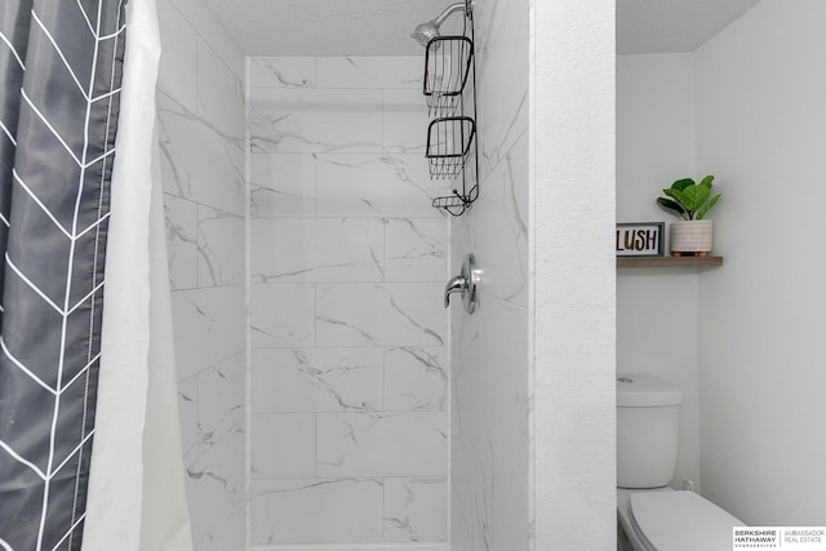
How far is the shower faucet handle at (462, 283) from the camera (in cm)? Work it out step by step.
Edge pixels: (473, 254), (462, 306)
Real span ≈ 16.2 cm
Span in pixels = √((473 - 462)² + (306 - 254)²) = 53 px
Focal length ≈ 450 px
Depth = focal length · real span / span in pixels = 450 · 16.2 / 53 = 137.5 cm
